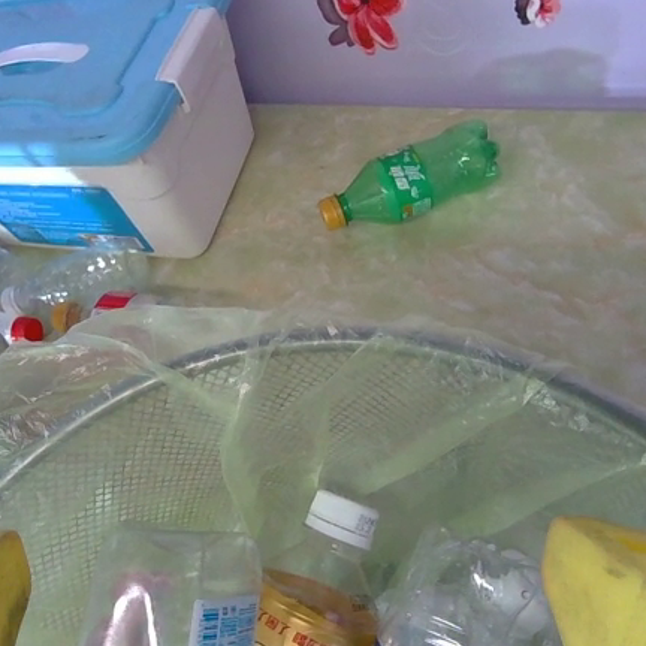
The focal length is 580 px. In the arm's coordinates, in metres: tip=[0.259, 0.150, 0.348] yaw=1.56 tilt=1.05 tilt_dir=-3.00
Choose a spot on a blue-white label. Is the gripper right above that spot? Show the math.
Blue-white label: at (225, 622)
Spot straight below the gripper: (392, 640)
Gap right in the image ~ -0.055 m
Gap up in the image ~ 0.006 m
Image right, in the arm's axes = (cos(yaw), sin(yaw)) = (cos(1.56), sin(1.56)) = (0.011, 1.000)
Image up, in the arm's axes = (-sin(yaw), cos(yaw)) = (-1.000, 0.011)
Move = gap right * image right + gap up * image up = -0.055 * (0.011, 1.000) + 0.006 * (-1.000, 0.011) = (-0.007, -0.055) m
Goal = tip + move = (0.259, 0.150) + (-0.007, -0.055) = (0.252, 0.095) m
Distance to move = sqrt((-0.007)**2 + (-0.055)**2) = 0.055 m
Lined up (within 0.02 m)? 0.055 >= 0.02, so no
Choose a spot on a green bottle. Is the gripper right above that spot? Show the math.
Green bottle: at (407, 181)
Spot straight below the gripper: (392, 640)
Gap right in the image ~ 0.044 m
Gap up in the image ~ 0.357 m
Image right, in the arm's axes = (cos(yaw), sin(yaw)) = (cos(1.56), sin(1.56)) = (0.011, 1.000)
Image up, in the arm's axes = (-sin(yaw), cos(yaw)) = (-1.000, 0.011)
Move = gap right * image right + gap up * image up = 0.044 * (0.011, 1.000) + 0.357 * (-1.000, 0.011) = (-0.357, 0.048) m
Goal = tip + move = (0.259, 0.150) + (-0.357, 0.048) = (-0.098, 0.198) m
Distance to move = sqrt((-0.357)**2 + 0.048**2) = 0.360 m
Lined up (within 0.02 m)? 0.360 >= 0.02, so no
